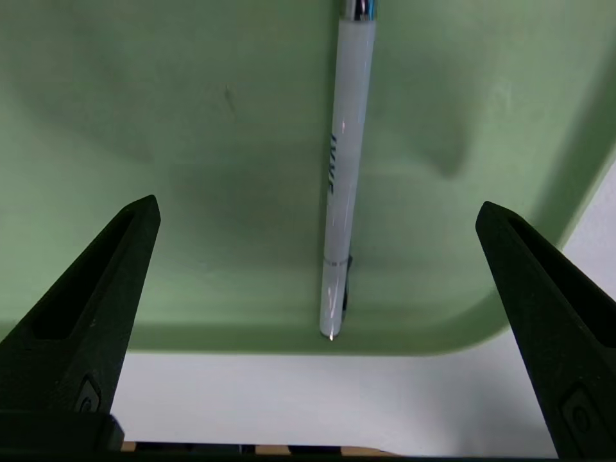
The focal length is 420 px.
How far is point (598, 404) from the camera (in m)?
0.07
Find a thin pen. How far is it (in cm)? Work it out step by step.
Pixel: (341, 192)
Edges: (328, 168), (359, 170)
Span in the image = sqrt((359 - 328)^2 + (170 - 168)^2) = 31 px
Actual span ≈ 1.0 cm
Depth = focal length * actual span / span in the image = 420 * 1.0 / 31 = 13.5 cm
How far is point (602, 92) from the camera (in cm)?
11.6
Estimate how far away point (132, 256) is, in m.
0.10
